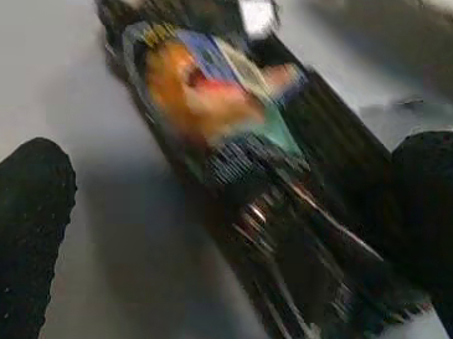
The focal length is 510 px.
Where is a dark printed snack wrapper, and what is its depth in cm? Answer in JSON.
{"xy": [297, 174], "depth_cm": 10.4}
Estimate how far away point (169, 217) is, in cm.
13.3
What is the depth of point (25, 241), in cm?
7.6
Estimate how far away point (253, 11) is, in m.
0.145
